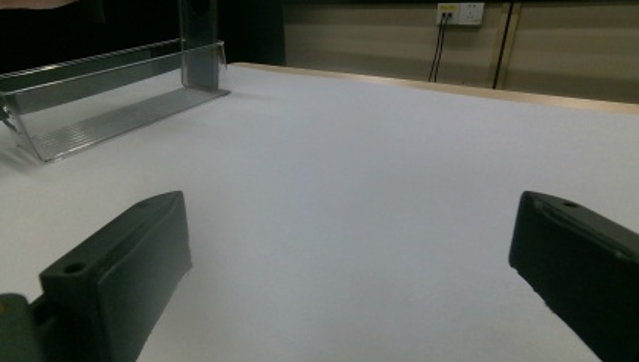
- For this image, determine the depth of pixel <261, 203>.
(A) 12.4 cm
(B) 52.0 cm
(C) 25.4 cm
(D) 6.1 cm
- C
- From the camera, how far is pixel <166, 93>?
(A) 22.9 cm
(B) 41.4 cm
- B
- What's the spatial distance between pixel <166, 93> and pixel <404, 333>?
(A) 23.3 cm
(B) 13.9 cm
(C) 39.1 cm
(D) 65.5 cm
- C
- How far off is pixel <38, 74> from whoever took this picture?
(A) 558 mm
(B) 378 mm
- B
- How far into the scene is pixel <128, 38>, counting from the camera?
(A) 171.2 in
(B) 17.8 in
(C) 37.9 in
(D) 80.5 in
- C
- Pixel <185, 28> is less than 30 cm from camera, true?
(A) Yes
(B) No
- B
